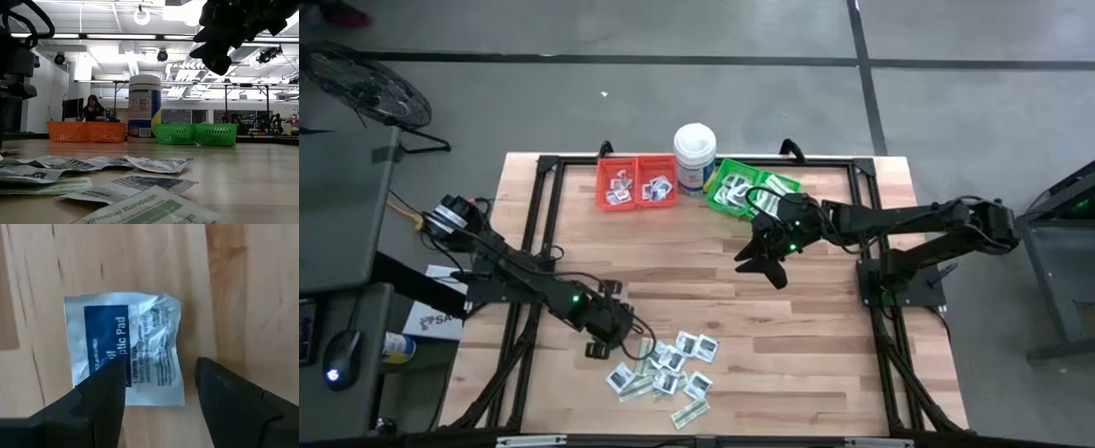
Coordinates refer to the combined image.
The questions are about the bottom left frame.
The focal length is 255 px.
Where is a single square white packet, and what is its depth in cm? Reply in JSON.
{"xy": [125, 347], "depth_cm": 10.4}
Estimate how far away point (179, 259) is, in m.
0.102
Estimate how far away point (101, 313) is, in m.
0.103
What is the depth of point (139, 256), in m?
0.103
